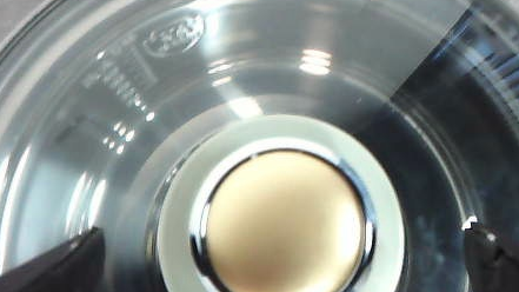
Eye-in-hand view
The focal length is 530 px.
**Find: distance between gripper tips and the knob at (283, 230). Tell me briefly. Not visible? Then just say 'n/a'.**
The gap between the jaw tips and the knob at (283, 230) is about 0.008m.

